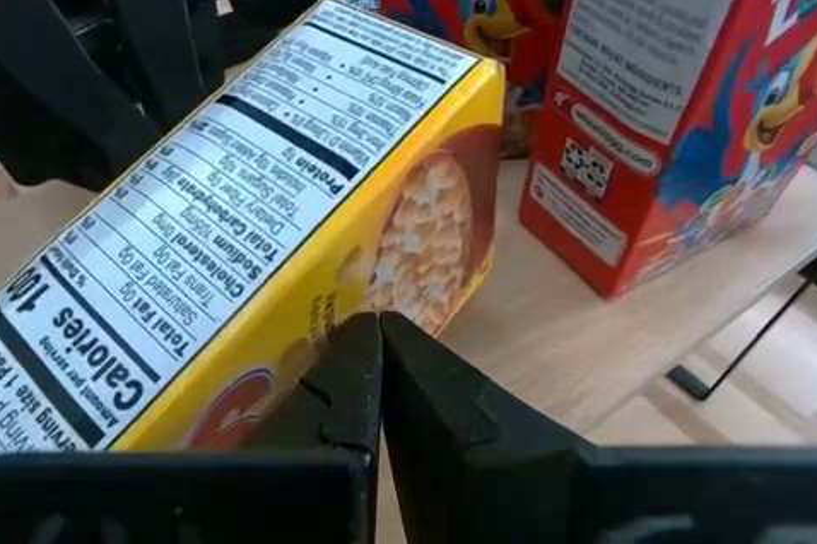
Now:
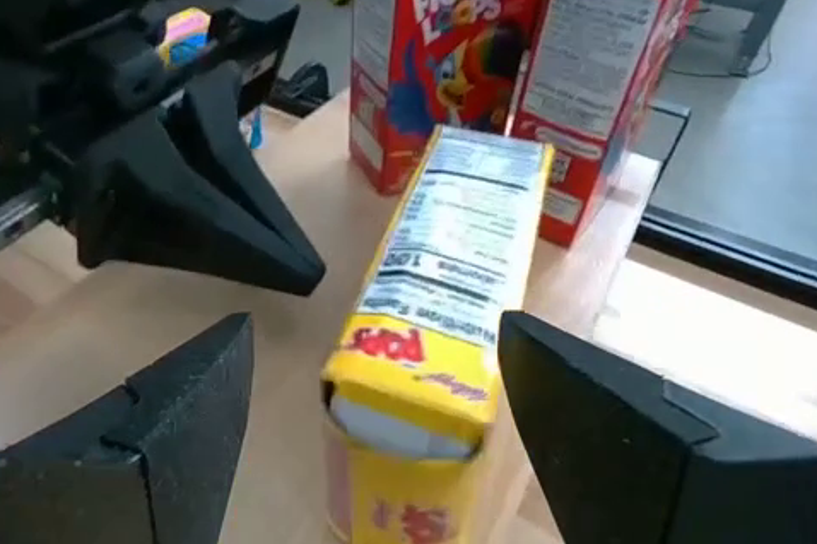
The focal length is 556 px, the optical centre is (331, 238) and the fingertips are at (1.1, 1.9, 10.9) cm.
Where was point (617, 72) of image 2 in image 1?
[691, 24]
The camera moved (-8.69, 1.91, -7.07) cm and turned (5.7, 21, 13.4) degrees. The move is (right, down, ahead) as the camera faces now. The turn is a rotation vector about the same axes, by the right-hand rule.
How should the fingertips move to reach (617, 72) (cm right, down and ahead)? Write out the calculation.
Match in image 1: (691, 24)
Lens distortion: small
Corrected for the turn = (691, 24) rotated by (-5.7, -21, -13.4) degrees = (401, 65)
Disparity in x = 401 − 617 = -216 px
Pixels from centre = 401 − 331 = 70 px
Depth = (focal length × move right − pixels from centre × move ahead) ÷ disparity = (556 × (-8.69) − 70 × (-7.07)) ÷ (-216) = (-4831.64 − (-494.9)) ÷ (-216) = -4336.74 ÷ (-216) = 20.1 cm
Right of the camera = (x − centre x) × depth ÷ focal length = (617 − 331) × 20.1 ÷ 556 = 10.3 cm
Down from the camera = (y − centre y) × depth ÷ focal length = (72 − 238) × 20.1 ÷ 556 = -6.0 cm
From the fingertips = (right, down, depth) − fingertips = (10.3, -6.0, 20.1) − (1.1, 1.9, 10.9) = (9.2, -7.9, 9.2) cm
Would closing now pinch that exact spot? no
